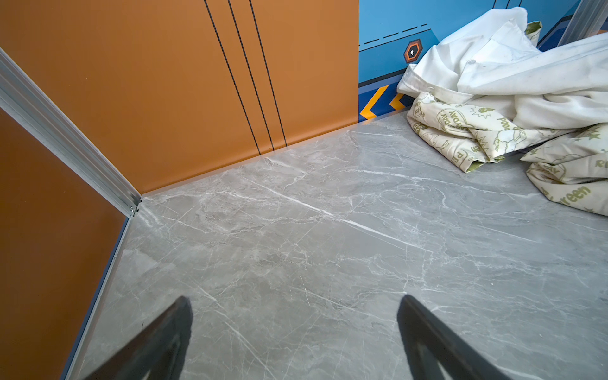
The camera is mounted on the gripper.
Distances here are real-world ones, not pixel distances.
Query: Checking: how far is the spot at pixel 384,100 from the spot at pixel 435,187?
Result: 28.6 cm.
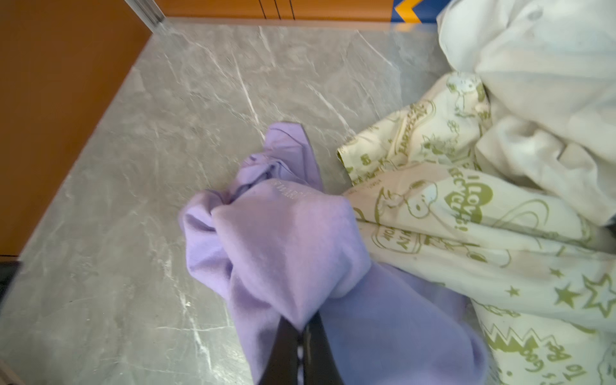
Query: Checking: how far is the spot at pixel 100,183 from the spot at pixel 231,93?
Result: 31.1 cm.
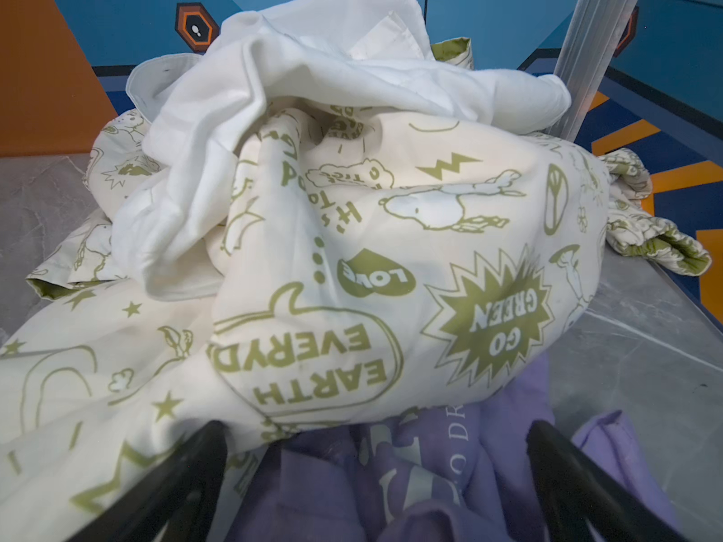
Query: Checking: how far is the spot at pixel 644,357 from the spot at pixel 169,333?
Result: 26.7 cm.
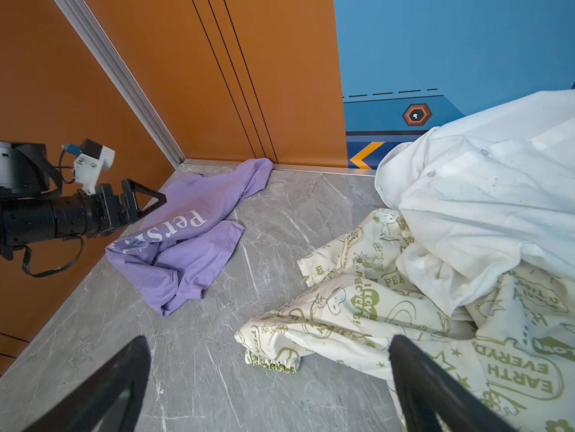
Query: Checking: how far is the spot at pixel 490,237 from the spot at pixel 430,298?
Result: 8.3 cm.
